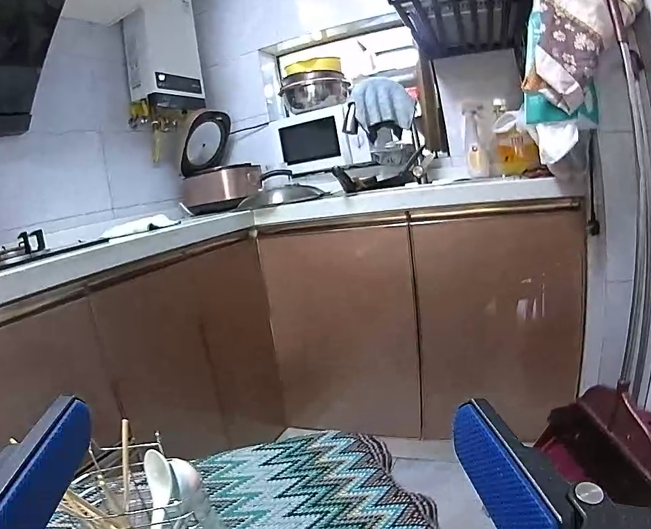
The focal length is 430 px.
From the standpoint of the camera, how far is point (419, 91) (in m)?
1.45

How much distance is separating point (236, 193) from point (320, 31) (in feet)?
2.53

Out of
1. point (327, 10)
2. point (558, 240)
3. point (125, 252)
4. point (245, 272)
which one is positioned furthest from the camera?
point (327, 10)

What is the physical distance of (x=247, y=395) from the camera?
1149mm

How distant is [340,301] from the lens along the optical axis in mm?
1183

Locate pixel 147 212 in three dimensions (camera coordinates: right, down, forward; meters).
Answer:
(-0.692, -0.208, 1.564)

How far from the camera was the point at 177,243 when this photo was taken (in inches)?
36.05

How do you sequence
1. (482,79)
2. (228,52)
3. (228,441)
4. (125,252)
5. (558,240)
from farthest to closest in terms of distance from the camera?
(228,52) → (482,79) → (228,441) → (558,240) → (125,252)

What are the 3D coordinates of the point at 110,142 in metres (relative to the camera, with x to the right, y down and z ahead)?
(-0.782, -0.461, 1.393)

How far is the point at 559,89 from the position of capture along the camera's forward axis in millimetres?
624

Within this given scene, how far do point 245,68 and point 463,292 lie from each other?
134.8cm

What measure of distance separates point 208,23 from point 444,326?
167.8cm

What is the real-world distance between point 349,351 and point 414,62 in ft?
3.79

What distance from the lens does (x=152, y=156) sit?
1596mm

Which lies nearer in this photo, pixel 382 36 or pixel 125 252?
pixel 125 252

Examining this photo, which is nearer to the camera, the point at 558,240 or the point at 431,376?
the point at 558,240

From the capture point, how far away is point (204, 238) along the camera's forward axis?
100.8 centimetres

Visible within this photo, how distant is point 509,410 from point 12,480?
120.5 cm

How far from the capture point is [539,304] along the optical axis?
981mm

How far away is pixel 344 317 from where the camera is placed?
1.19 meters

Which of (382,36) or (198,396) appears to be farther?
(382,36)

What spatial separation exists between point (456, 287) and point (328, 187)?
29.85 inches

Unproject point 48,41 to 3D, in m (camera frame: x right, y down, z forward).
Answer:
(-0.753, -0.642, 0.896)
